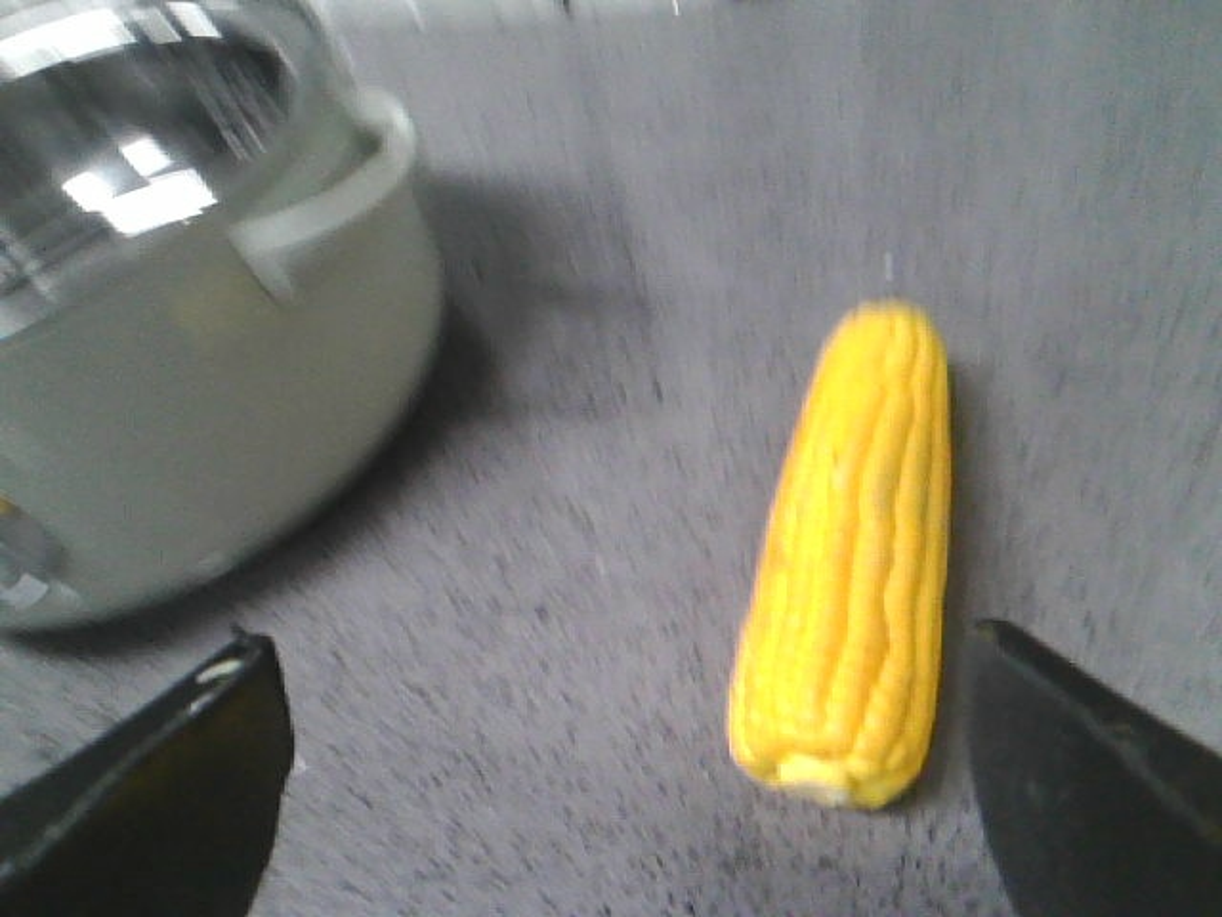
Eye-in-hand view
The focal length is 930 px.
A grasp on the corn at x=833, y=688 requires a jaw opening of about 1.9 inches.
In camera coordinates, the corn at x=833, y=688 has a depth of 8.5 inches.
